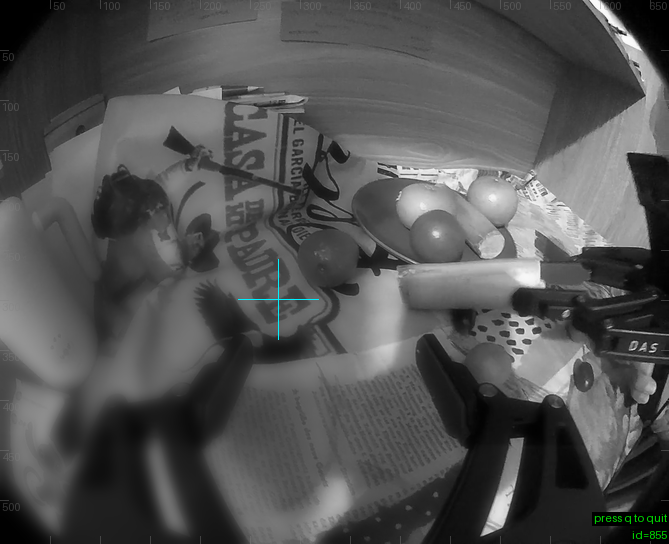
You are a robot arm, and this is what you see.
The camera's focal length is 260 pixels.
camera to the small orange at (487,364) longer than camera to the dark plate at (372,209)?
No
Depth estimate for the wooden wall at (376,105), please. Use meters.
Approximately 0.300 m
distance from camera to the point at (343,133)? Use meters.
Approximately 0.322 m
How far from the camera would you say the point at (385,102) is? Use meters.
Approximately 0.298 m
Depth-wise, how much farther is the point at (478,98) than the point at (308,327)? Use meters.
Approximately 0.124 m
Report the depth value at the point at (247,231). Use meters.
Approximately 0.241 m
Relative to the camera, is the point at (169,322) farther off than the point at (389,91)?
No
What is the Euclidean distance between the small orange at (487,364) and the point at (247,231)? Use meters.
Approximately 0.231 m
